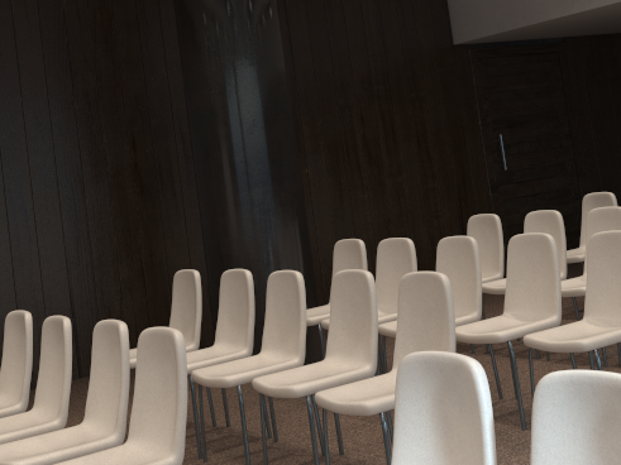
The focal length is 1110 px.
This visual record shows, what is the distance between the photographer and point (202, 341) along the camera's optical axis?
32.0 feet

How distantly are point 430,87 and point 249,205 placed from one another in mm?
3660

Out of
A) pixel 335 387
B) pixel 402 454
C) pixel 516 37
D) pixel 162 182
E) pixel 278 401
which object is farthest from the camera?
pixel 516 37

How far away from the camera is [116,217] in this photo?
938 cm

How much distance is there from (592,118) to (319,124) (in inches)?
142

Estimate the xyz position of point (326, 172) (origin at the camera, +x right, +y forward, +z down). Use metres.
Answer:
(0.16, 10.44, -0.57)

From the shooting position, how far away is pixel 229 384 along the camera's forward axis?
5503mm

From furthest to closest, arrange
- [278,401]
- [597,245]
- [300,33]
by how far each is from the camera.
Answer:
[300,33]
[278,401]
[597,245]

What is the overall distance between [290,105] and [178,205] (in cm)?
178

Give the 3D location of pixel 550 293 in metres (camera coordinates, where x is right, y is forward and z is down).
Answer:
(1.26, 5.88, 0.32)

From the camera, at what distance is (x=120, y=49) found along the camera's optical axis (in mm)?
9401

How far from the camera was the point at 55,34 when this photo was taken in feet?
29.9

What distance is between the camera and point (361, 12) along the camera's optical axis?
1069 centimetres

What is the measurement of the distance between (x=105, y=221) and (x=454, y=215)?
3.66 metres

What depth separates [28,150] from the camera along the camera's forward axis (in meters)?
9.00

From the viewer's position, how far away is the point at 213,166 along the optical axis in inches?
321

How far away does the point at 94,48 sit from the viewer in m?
9.28

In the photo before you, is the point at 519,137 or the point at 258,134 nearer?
the point at 258,134

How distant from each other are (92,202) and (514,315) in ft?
14.3

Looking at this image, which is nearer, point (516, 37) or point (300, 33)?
point (300, 33)

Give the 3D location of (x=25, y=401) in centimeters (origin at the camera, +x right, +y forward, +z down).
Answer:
(-136, 561, 79)

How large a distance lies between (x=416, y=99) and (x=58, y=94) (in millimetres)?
3653

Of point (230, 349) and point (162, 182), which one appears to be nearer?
point (230, 349)
